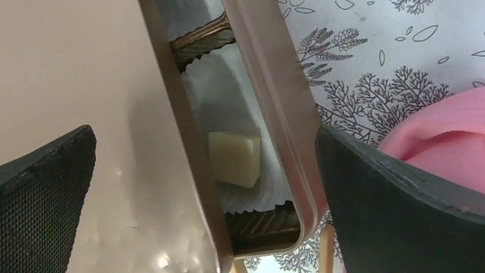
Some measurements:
Input: Distance from the jaw tips to the box at pixel <243, 20> along the approach axis? Roughly is fine.
Output: 0.05 metres.
Input: Operator question: is the box at pixel <243, 20> to the gripper's left in this view? (Y/N)
Output: N.
